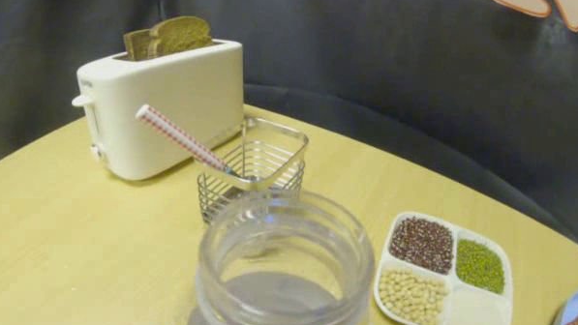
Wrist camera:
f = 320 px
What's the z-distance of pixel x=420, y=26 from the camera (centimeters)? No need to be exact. 48 centimeters.
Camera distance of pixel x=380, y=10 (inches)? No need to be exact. 20 inches.
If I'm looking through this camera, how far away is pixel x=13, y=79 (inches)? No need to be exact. 20 inches.
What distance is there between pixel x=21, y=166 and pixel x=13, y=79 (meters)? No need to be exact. 0.33 meters.
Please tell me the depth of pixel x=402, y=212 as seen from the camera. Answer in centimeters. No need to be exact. 35 centimeters.
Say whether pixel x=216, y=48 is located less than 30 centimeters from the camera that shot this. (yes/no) No.
